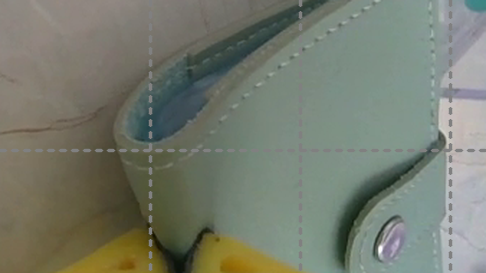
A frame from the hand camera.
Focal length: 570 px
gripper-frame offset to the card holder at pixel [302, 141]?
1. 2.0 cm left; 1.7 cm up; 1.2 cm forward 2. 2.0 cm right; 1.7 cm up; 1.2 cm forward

2.

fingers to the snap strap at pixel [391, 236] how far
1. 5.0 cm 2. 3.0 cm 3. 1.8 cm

1.

